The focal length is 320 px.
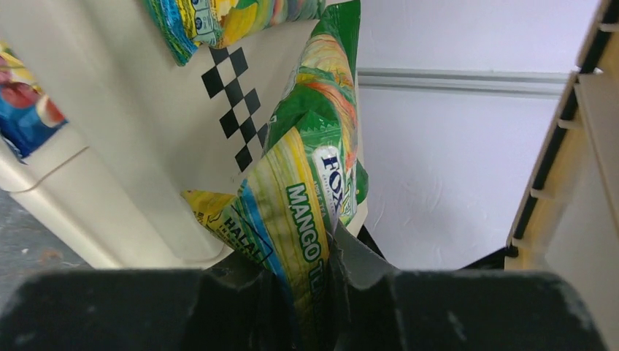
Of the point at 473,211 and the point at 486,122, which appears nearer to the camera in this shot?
the point at 473,211

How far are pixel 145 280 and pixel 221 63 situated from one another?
0.490 feet

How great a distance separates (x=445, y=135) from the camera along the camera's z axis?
21.71 inches

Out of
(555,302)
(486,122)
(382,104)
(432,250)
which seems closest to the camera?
(555,302)

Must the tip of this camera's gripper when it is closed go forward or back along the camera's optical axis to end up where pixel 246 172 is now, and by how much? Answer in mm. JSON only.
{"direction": "forward", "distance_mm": 43}

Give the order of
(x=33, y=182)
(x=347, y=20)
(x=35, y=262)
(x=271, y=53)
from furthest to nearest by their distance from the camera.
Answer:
1. (x=35, y=262)
2. (x=33, y=182)
3. (x=271, y=53)
4. (x=347, y=20)

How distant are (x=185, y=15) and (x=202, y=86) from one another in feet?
0.130

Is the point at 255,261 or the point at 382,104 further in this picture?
the point at 382,104

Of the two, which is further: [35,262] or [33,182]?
[35,262]

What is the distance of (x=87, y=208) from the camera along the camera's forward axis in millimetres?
307

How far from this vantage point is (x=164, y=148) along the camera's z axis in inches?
5.28

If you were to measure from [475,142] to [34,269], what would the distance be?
0.607 meters

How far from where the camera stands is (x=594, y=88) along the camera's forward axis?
203 mm

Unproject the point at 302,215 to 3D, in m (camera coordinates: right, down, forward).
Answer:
(-0.001, 0.011, 0.086)

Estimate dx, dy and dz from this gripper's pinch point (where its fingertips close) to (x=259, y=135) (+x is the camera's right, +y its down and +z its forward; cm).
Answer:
(-2.9, -4.3, 5.1)

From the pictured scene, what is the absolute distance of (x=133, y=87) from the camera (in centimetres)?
11.7

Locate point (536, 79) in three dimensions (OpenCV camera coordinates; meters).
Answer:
(0.375, -0.159, 0.512)

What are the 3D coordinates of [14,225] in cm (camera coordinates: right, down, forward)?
(-26.1, 4.4, 27.9)

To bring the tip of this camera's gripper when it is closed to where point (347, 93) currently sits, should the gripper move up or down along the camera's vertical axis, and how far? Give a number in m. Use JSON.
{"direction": "up", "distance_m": 0.048}

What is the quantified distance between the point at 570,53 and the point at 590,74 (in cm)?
35.9

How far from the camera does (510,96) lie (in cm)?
53.3

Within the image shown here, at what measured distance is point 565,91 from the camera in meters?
0.246

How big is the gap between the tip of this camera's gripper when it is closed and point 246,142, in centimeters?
6.5

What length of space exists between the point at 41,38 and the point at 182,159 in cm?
6.4

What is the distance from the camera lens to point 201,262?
0.181 metres

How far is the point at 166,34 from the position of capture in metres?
0.115

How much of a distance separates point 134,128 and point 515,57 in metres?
0.586
